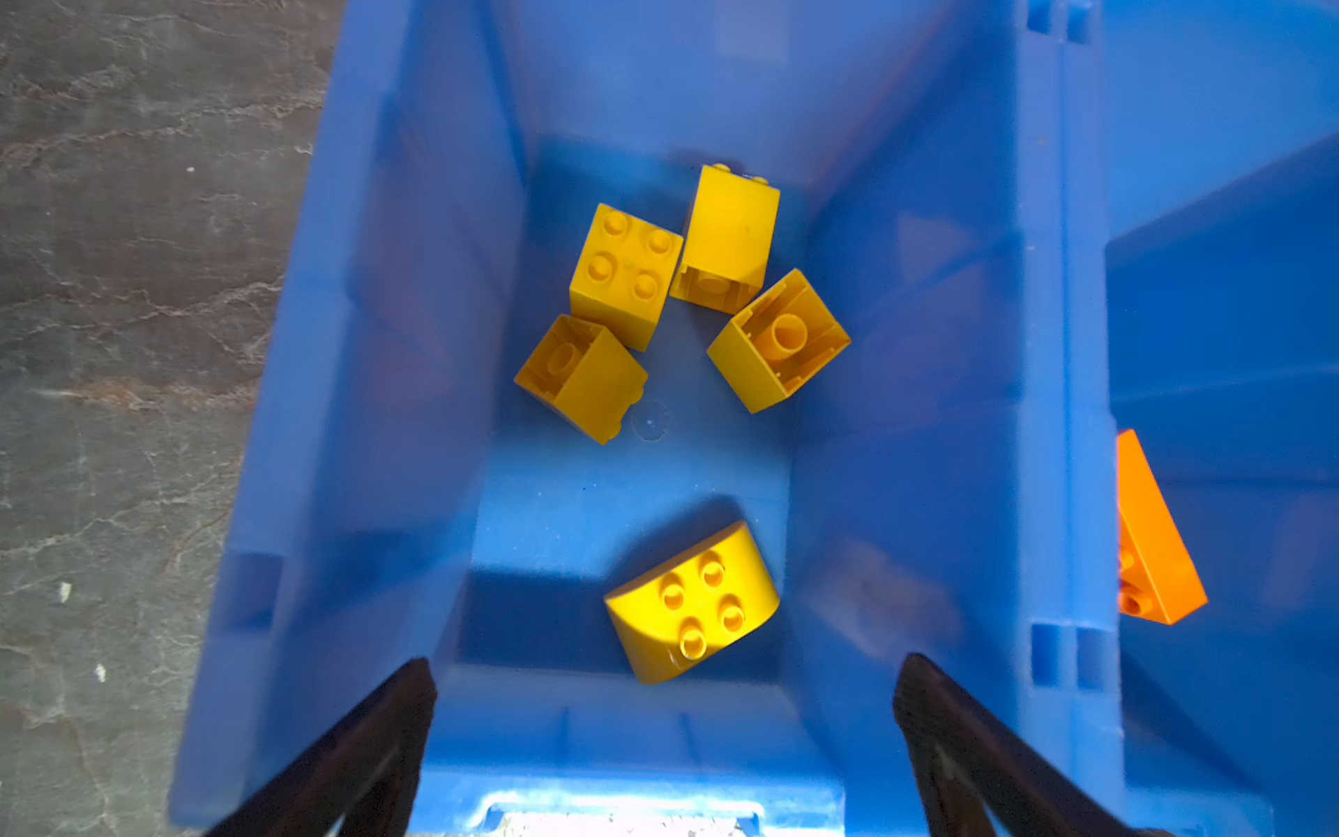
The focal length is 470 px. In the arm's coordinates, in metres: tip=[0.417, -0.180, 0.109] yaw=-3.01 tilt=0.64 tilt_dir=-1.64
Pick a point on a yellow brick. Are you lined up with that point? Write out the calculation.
Yellow brick: at (579, 373)
Spot straight below the gripper: (628, 602)
Error right in the picture ≈ -0.018 m
Error up in the picture ≈ 0.075 m
Picture right, in the arm's axes = (cos(yaw), sin(yaw)) = (cos(-3.01), sin(-3.01)) = (-0.991, -0.131)
Picture up, in the arm's axes = (-sin(yaw), cos(yaw)) = (0.131, -0.991)
Move = error right * picture right + error up * picture up = -0.018 * (-0.991, -0.131) + 0.075 * (0.131, -0.991) = (0.028, -0.072) m
Target = tip + move = (0.417, -0.180) + (0.028, -0.072) = (0.445, -0.252) m
Distance to move = sqrt(0.028^2 + (-0.072)^2) = 0.077 m
Lined up (within 0.02 m)? 0.077 >= 0.02, so no
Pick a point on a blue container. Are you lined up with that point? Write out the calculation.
Blue container: at (439, 527)
Spot straight below the gripper: (628, 602)
Error right in the picture ≈ -0.058 m
Error up in the picture ≈ 0.027 m
Picture right, in the arm's axes = (cos(yaw), sin(yaw)) = (cos(-3.01), sin(-3.01)) = (-0.991, -0.131)
Picture up, in the arm's axes = (-sin(yaw), cos(yaw)) = (0.131, -0.991)
Move = error right * picture right + error up * picture up = -0.058 * (-0.991, -0.131) + 0.027 * (0.131, -0.991) = (0.061, -0.019) m
Target = tip + move = (0.417, -0.180) + (0.061, -0.019) = (0.478, -0.199) m
Distance to move = sqrt(0.061^2 + (-0.019)^2) = 0.064 m
Lined up (within 0.02 m)? 0.064 >= 0.02, so no
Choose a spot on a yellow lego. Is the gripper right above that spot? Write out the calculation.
Yellow lego: at (681, 612)
Spot straight below the gripper: (628, 602)
Error right in the picture ≈ 0.019 m
Error up in the picture ≈ -0.003 m
Picture right, in the arm's axes = (cos(yaw), sin(yaw)) = (cos(-3.01), sin(-3.01)) = (-0.991, -0.131)
Picture up, in the arm's axes = (-sin(yaw), cos(yaw)) = (0.131, -0.991)
Move = error right * picture right + error up * picture up = 0.019 * (-0.991, -0.131) + (-0.003) * (0.131, -0.991) = (-0.019, 0.000) m
Target = tip + move = (0.417, -0.180) + (-0.019, 0.000) = (0.398, -0.180) m
Distance to move = sqrt((-0.019)^2 + 0.000^2) = 0.019 m
Lined up (within 0.02 m)? 0.019 < 0.02, so yes
